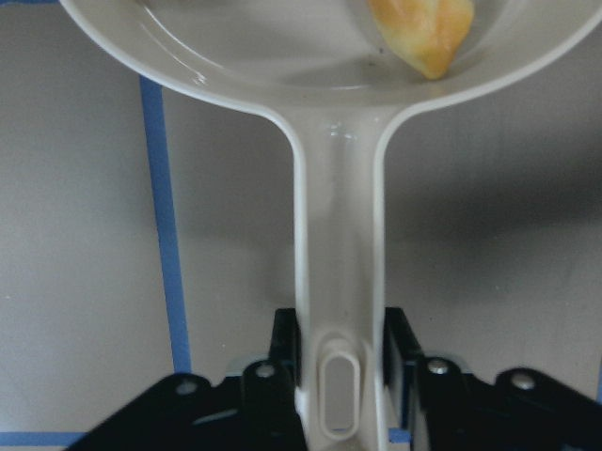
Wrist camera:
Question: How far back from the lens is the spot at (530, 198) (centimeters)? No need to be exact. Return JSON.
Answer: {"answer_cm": 22}

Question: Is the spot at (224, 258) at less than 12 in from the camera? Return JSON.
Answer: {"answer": true}

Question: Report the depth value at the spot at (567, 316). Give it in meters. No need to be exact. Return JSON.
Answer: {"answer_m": 0.23}

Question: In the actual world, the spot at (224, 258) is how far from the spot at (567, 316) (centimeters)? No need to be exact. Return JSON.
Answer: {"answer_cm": 18}

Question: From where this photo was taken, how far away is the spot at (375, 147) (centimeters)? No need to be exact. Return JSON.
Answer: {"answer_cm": 15}

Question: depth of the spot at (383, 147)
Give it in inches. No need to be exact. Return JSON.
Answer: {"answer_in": 6}

